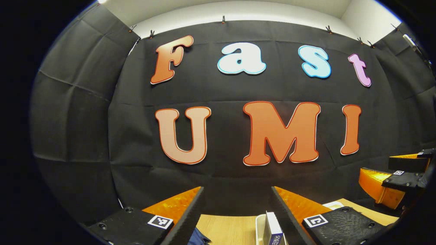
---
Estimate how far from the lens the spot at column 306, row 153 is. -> 22.0 in
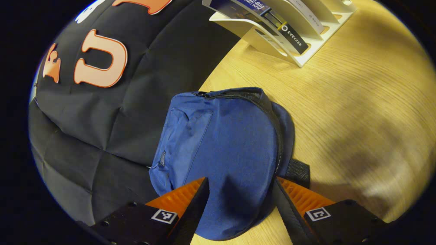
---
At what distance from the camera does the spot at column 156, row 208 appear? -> 2.8 in
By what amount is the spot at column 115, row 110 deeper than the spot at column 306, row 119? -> 16.5 in
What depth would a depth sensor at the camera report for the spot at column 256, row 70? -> 13.7 in
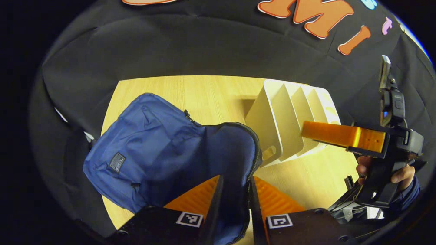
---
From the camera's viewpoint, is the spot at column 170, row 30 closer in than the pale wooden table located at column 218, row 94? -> yep
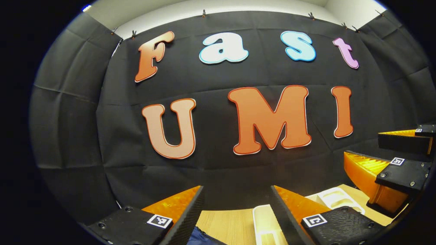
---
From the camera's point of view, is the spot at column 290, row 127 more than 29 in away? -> nope
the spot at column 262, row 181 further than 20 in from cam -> yep
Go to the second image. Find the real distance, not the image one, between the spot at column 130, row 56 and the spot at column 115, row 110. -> 12.7 in
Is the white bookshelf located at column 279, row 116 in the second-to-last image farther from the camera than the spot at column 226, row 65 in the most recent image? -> nope
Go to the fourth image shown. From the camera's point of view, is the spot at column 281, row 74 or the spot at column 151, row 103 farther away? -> the spot at column 151, row 103
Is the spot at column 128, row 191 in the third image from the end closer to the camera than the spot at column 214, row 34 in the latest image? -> yep
